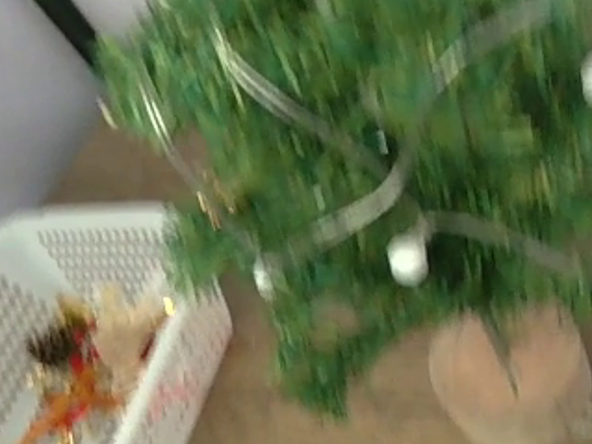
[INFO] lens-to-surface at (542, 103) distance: 244 mm
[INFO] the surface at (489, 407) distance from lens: 414 mm
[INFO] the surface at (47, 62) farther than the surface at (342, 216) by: 720 mm
